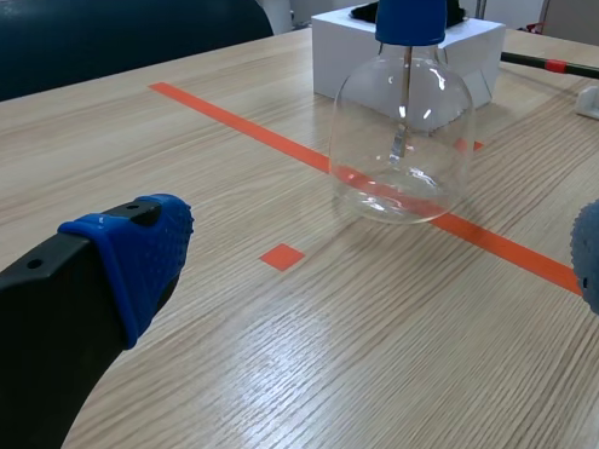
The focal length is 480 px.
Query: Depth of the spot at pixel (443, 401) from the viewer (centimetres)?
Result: 20.3 centimetres or so.
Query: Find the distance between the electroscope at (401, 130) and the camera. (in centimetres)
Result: It's roughly 27.2 centimetres from the lens.
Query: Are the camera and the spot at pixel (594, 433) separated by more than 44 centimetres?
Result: No
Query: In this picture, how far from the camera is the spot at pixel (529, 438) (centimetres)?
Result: Looks like 18.6 centimetres.
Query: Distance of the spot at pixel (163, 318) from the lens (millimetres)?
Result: 248 millimetres.
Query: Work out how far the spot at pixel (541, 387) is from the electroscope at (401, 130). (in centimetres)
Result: About 15.3 centimetres, straight-line.
